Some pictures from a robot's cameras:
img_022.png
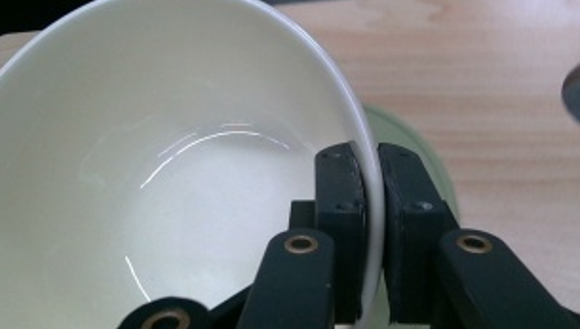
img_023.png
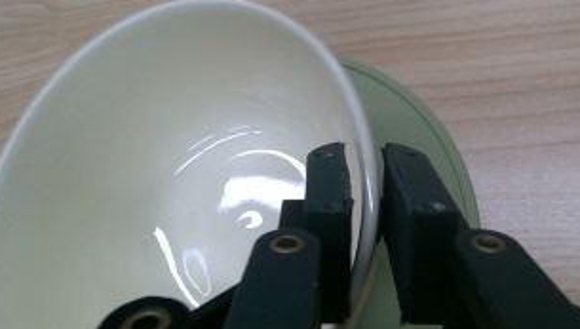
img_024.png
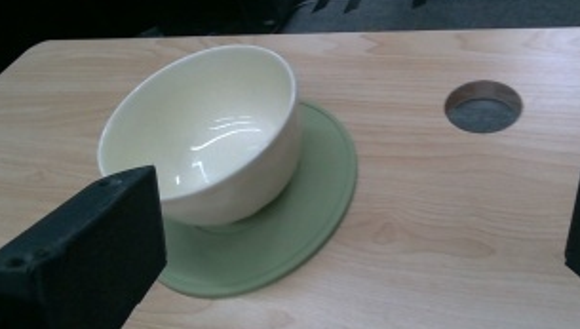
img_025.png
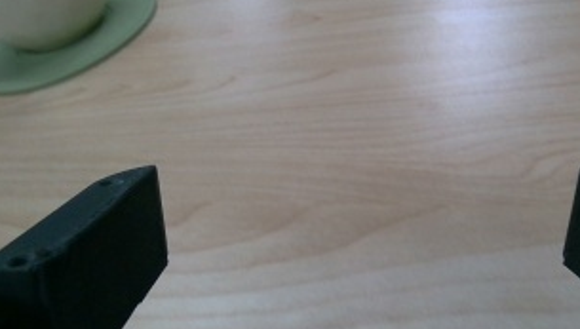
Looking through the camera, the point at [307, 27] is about 0.28 meters away.
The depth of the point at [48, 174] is 0.25 meters.
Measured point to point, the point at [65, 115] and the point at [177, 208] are 0.14 meters apart.
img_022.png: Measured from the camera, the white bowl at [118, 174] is 0.18 meters away.
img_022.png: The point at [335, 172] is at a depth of 0.09 meters.
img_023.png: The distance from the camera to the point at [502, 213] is 0.13 meters.
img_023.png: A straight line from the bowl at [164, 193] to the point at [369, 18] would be 0.11 meters long.
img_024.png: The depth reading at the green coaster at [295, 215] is 0.26 meters.
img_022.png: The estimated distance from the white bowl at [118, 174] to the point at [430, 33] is 0.19 meters.
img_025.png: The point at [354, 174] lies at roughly 0.19 meters from the camera.
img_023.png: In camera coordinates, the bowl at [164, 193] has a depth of 0.17 meters.
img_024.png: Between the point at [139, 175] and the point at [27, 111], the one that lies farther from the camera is the point at [27, 111].
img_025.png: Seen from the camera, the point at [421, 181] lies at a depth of 0.18 meters.
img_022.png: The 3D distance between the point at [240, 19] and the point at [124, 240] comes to 0.10 meters.
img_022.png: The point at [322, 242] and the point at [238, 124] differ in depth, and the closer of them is the point at [322, 242].
